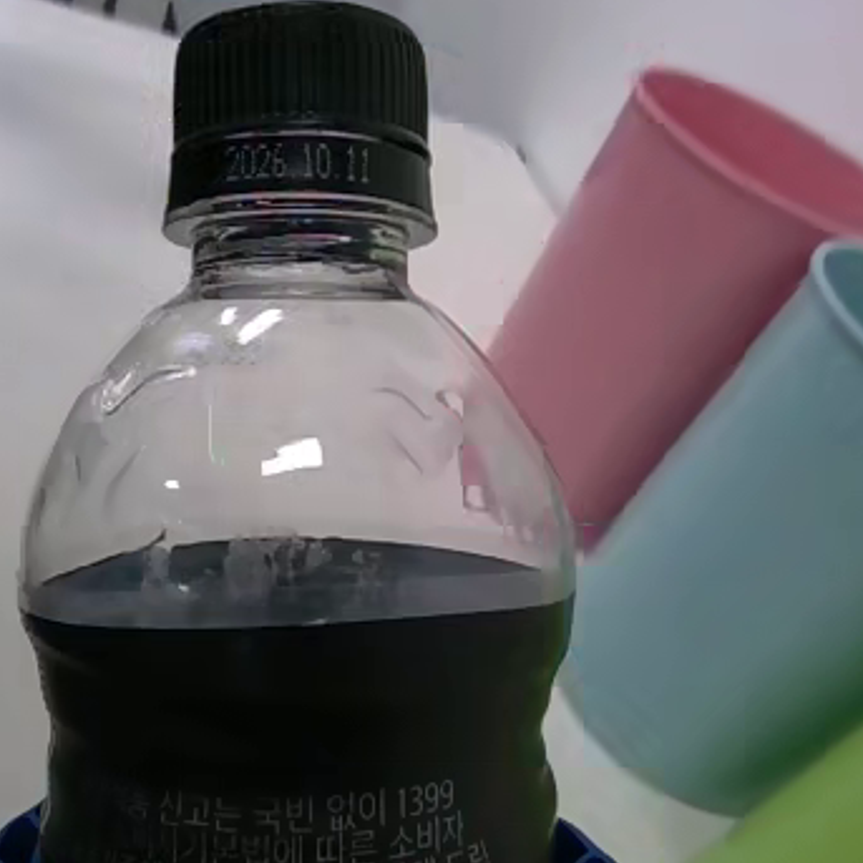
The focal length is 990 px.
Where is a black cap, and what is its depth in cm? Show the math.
Position in the image: (290, 99)
Endpoints: (301, 195), (305, 3)
Size in the image = √((305 − 301)² + (195 − 3)²) = 192 px
Actual size ≈ 2.1 cm
Distance = focal length × actual size / size in the image = 990 × 2.1 / 192 = 10.8 cm
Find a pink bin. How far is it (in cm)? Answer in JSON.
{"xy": [690, 220], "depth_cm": 45.1}
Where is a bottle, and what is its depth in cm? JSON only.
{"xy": [300, 622], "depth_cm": 9.6}
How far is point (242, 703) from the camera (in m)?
0.097
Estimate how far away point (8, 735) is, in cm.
37.4
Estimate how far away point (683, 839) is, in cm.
45.5
